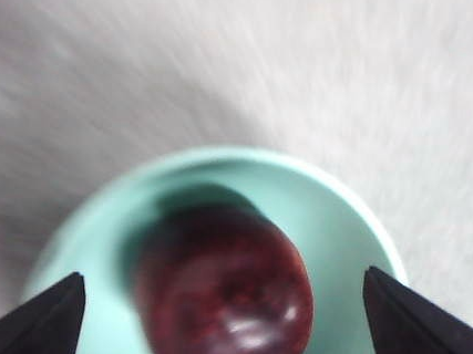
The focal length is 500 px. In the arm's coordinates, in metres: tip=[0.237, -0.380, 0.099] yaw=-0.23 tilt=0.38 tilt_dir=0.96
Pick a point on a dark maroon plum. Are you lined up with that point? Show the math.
Dark maroon plum: pixel (224, 292)
Going straight down, the gripper lands at: (216, 261)
Gap right in the image: about 0.002 m
Gap up in the image: about -0.009 m
Image right, in the arm's axes = (cos(yaw), sin(yaw)) = (cos(-0.23), sin(-0.23)) = (0.974, -0.228)
Image up, in the arm's axes = (-sin(yaw), cos(yaw)) = (0.228, 0.974)
Move = gap right * image right + gap up * image up = 0.002 * (0.974, -0.228) + (-0.009) * (0.228, 0.974) = (0.000, -0.009) m
Target = tip + move = (0.237, -0.380) + (0.000, -0.009) = (0.237, -0.389) m
Length of the move = sqrt(0.000^2 + (-0.009)^2) = 0.009 m
Lined up (within 0.02 m)? 0.009 < 0.02, so yes
